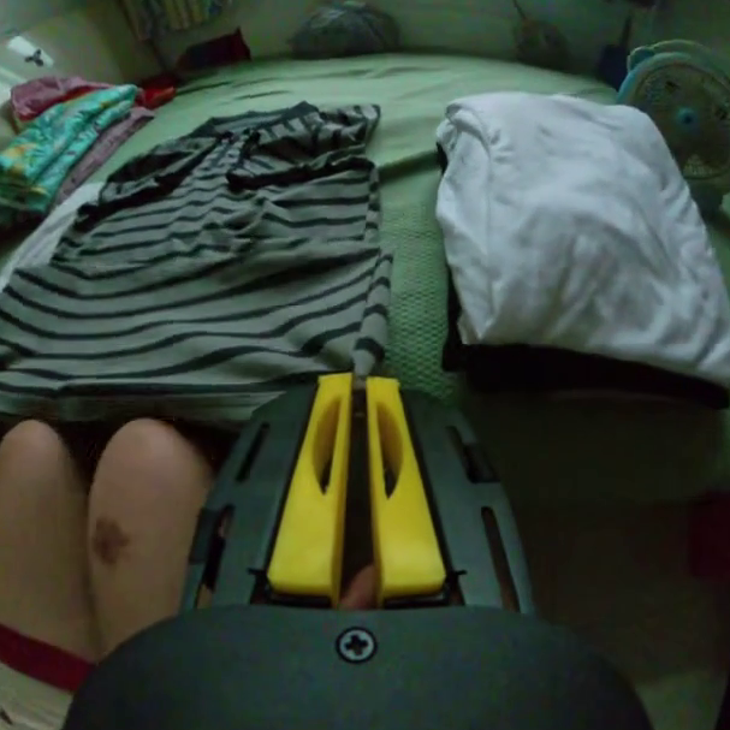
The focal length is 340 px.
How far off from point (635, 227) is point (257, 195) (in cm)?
46.1

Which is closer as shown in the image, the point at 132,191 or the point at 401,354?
the point at 401,354

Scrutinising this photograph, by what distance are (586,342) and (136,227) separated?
2.001 ft

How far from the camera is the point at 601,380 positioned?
21.4 centimetres

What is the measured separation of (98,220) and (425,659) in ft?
2.436

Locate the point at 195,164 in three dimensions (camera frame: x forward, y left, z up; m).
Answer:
(0.534, 0.319, 0.384)

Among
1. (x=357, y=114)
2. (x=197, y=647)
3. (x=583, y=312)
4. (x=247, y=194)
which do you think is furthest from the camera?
(x=357, y=114)

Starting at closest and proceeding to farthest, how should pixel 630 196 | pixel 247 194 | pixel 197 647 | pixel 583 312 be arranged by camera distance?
1. pixel 197 647
2. pixel 583 312
3. pixel 630 196
4. pixel 247 194

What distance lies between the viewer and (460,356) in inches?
9.46

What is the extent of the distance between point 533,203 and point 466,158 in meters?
0.102

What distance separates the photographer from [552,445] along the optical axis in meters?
0.272

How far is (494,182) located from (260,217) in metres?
0.306

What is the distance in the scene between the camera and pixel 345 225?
0.401 metres

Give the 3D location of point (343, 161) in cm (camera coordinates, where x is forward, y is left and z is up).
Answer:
(45.1, 3.2, 30.0)

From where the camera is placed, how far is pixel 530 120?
27.0 cm

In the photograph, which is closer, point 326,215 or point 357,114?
point 326,215

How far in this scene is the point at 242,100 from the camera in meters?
0.797

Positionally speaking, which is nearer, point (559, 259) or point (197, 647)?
point (197, 647)

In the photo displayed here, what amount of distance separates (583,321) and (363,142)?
1.652 ft

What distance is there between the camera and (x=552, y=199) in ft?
0.659

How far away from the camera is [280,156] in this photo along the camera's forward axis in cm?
51.8

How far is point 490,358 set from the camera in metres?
0.226

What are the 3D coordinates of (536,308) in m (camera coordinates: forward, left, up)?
(0.179, -0.099, 0.034)
